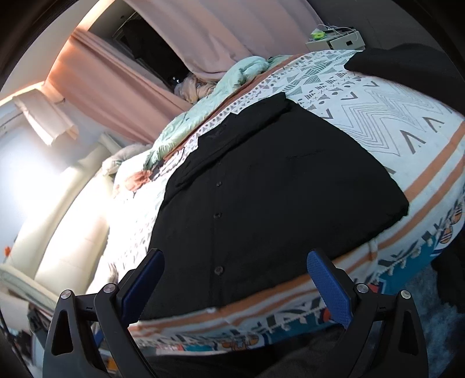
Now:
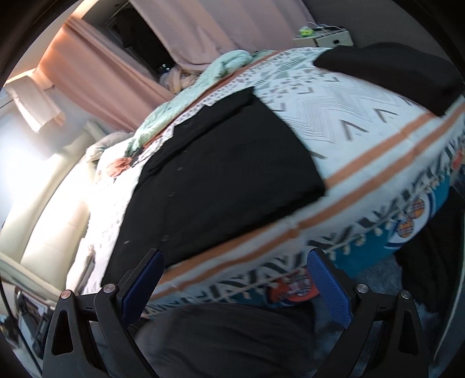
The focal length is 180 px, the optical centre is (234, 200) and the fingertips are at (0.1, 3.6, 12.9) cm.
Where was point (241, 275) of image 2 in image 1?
[305, 303]
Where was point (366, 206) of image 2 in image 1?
[430, 220]
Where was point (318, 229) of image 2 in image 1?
[392, 249]
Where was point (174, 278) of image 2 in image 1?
[231, 314]
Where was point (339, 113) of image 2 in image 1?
[394, 122]
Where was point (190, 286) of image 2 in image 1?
[247, 320]
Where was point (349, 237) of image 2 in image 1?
[411, 251]
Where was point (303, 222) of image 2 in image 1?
[382, 243]
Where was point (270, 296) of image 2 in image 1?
[323, 317]
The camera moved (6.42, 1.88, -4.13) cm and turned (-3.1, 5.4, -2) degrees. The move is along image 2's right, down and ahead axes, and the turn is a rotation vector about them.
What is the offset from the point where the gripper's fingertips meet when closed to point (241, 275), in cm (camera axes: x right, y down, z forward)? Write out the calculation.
Same point in image 1: (305, 303)
Lens distortion: too large to triangulate
Estimated depth ≈ 25.3 cm
Right of the camera ≈ 1.0 cm
Down from the camera ≈ 11.2 cm
From the fingertips = (right, down, depth) - fingertips = (1.0, 11.2, 25.3) - (0.1, 3.6, 12.9) = (0.9, 7.6, 12.4) cm
Would closing now pinch that exact spot? no
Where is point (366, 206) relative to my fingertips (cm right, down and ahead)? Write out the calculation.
Same point in image 1: (430, 220)
Lens distortion: too large to triangulate
Estimated depth ≈ 18.3 cm
Right of the camera ≈ 16.8 cm
Down from the camera ≈ 0.8 cm
From the fingertips = (right, down, depth) - fingertips = (16.8, 0.8, 18.3) - (0.1, 3.6, 12.9) = (16.7, -2.8, 5.4) cm
Would closing now pinch that exact spot? no
